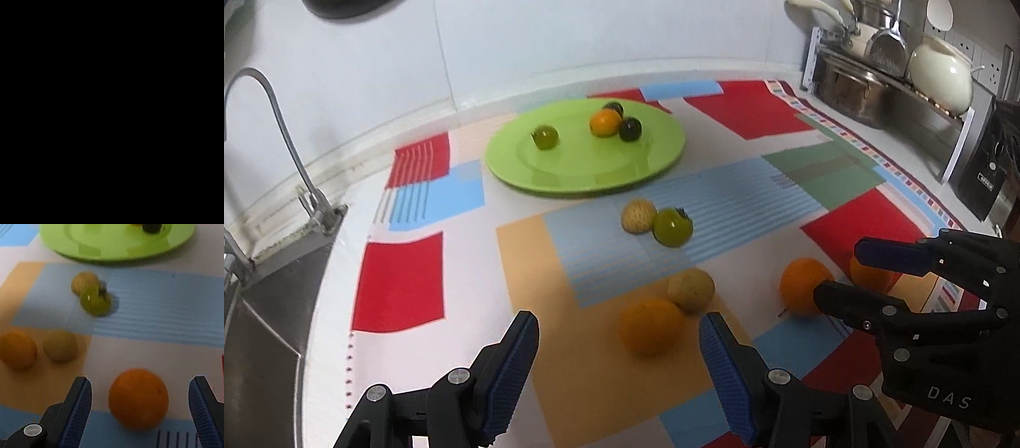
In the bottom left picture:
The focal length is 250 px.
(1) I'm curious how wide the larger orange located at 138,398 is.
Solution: 3.8 cm.
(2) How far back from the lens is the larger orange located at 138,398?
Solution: 14.0 cm.
